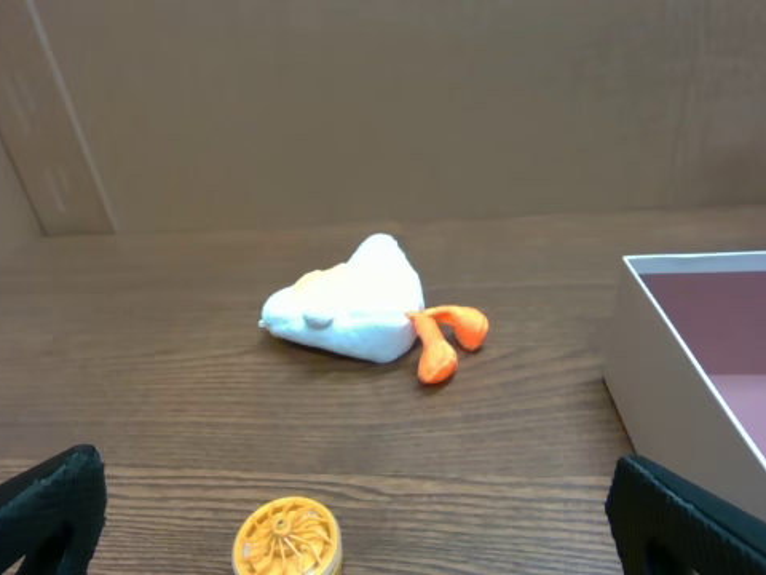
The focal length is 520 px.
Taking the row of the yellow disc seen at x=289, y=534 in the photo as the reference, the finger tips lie above it.
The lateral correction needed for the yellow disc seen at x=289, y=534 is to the left.
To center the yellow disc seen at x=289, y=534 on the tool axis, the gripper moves 34 mm left and 141 mm down.
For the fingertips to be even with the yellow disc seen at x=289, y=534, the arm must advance 99 mm.
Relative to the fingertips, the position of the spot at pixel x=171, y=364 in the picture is higher.
